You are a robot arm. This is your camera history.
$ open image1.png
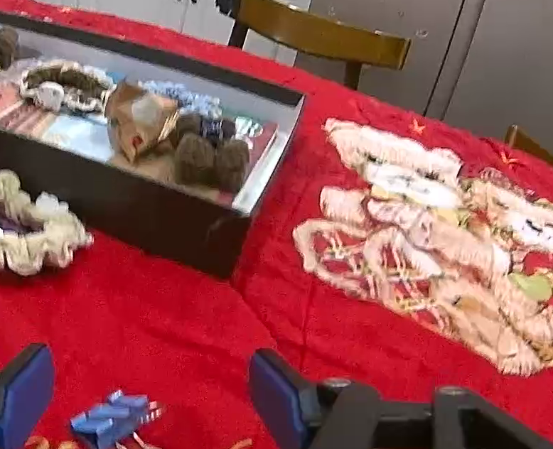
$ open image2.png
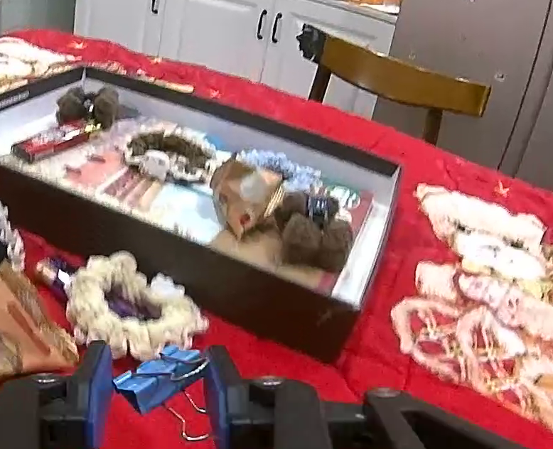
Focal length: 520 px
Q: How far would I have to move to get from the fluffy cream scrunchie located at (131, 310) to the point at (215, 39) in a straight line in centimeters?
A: 180.5 centimeters
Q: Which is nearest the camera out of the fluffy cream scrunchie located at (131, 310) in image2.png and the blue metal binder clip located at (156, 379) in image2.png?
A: the blue metal binder clip
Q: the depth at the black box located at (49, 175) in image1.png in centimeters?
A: 24.9 centimeters
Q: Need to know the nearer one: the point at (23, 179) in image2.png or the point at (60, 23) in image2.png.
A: the point at (23, 179) in image2.png
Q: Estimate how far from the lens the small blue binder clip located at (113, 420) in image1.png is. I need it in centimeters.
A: 16.6 centimeters
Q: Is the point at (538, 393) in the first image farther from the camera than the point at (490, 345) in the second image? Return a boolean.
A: false
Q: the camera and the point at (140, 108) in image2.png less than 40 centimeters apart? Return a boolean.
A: false
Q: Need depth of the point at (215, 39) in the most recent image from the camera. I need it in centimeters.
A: 189.9 centimeters
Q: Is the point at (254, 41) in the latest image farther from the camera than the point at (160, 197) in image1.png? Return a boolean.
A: true
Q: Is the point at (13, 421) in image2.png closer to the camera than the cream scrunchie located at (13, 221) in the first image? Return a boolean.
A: true
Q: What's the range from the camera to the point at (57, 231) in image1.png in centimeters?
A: 22.7 centimeters
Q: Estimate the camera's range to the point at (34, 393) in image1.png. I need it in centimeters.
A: 10.0 centimeters
